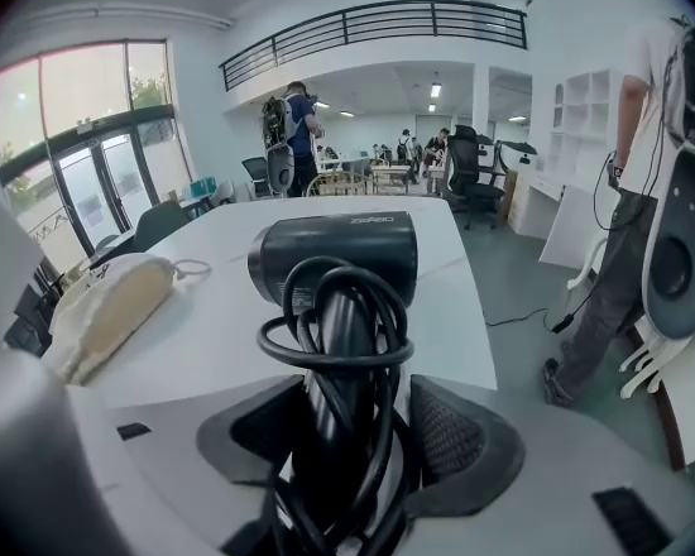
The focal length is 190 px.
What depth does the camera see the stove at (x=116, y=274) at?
No stove in this image.
How far back from the lens is pixel (x=516, y=258)?
55.8 inches.
